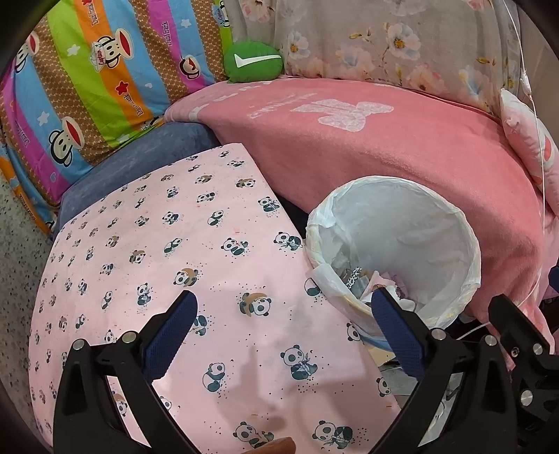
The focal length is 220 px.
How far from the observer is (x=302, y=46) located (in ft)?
2.689

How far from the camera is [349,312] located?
19.6cm

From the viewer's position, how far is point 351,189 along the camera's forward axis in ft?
1.031

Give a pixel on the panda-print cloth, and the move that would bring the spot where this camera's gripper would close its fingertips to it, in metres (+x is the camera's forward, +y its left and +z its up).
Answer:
[195, 251], offset (0.146, 0.121, 0.004)

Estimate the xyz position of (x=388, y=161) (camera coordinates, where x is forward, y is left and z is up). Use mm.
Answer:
(340, -185, 120)

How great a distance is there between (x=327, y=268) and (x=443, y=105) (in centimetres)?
80.1

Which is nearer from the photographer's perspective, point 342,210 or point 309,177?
point 342,210

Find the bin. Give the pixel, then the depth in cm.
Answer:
(465,226), 23.2 cm

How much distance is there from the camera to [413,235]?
0.345 meters

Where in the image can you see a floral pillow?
(384, 38)

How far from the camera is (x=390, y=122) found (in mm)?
425

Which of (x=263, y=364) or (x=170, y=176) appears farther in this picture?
(x=170, y=176)

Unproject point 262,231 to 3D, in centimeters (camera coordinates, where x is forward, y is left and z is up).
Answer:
(28.8, 2.9, -0.3)

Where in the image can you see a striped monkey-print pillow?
(87, 80)

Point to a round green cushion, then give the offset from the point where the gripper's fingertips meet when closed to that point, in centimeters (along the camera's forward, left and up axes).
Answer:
(253, 61), offset (80.9, 17.4, 98.6)

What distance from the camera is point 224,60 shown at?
94.3 cm

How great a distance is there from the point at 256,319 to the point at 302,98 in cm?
66.0

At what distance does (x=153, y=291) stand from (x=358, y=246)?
0.369 m

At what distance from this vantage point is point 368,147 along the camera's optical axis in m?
0.357

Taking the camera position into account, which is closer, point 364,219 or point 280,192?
point 364,219

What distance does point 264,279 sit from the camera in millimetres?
237

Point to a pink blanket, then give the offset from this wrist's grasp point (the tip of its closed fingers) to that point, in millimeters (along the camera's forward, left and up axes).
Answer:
[384,146], offset (213, -182, 185)

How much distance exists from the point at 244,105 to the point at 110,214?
515 mm
